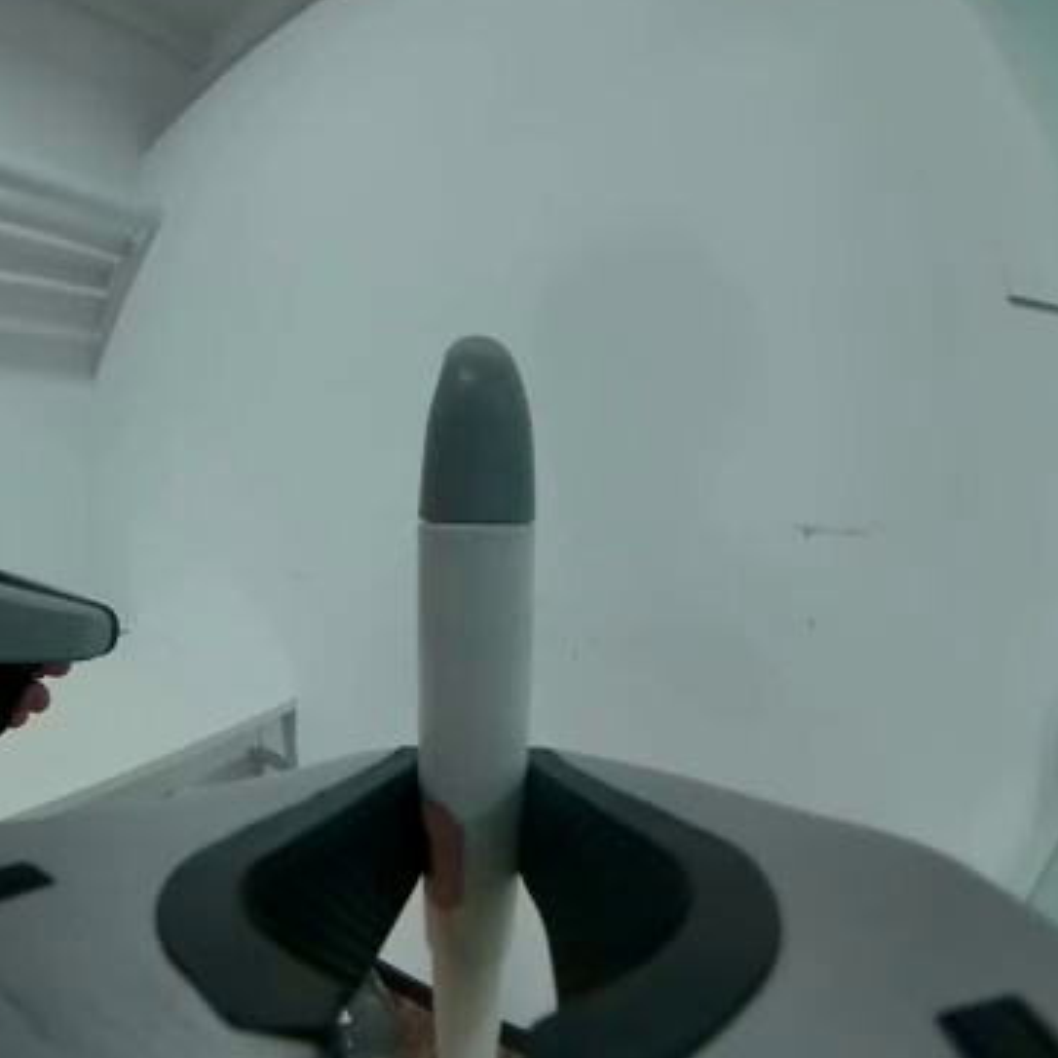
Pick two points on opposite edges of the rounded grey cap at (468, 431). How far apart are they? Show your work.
True size: about 2.0 cm
Opposite edges: (428, 431), (530, 431)
Apparent size = 530 - 428 = 102 px
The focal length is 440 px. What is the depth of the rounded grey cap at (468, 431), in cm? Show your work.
Depth = focal length * true size / apparent size = 440 * 2.0 / 102 = 8.6 cm
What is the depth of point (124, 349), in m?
1.156
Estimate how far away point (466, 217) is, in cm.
57.2
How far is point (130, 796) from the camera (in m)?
0.518
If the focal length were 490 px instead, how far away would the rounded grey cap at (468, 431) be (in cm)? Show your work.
Depth = focal length * true size / apparent size = 490 * 2.0 / 102 = 9.6 cm
